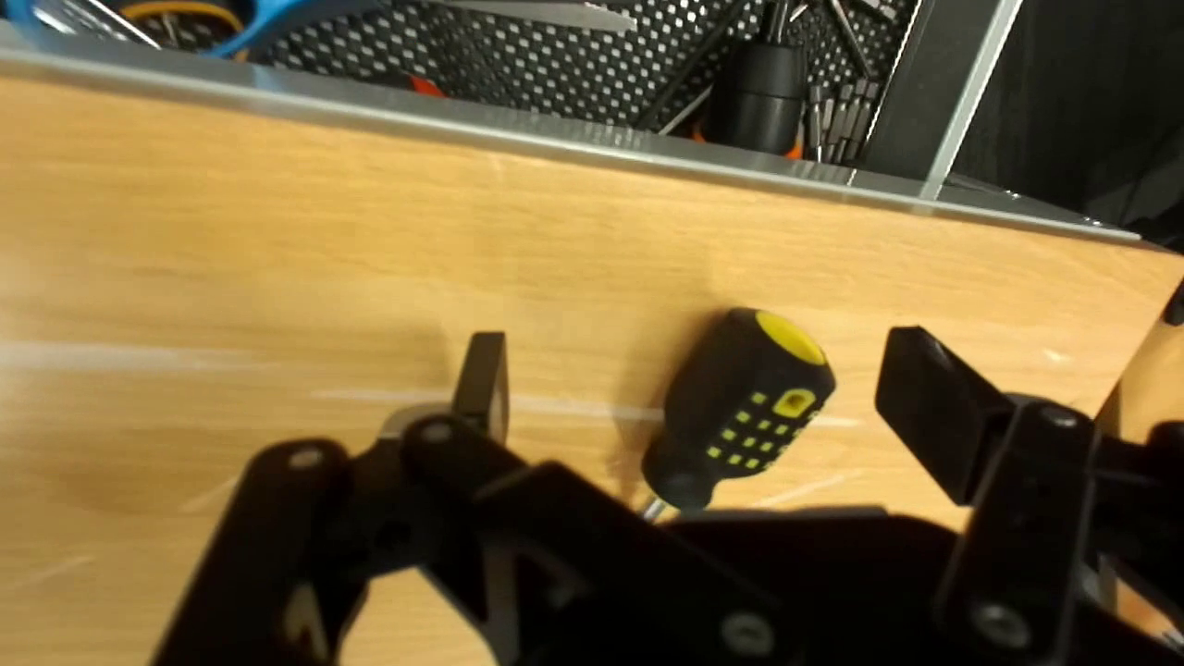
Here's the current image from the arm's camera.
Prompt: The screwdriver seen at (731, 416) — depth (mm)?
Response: 186 mm.

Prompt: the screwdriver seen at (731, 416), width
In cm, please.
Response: 3.9 cm.

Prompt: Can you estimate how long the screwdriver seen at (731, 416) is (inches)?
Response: 2.6 in.

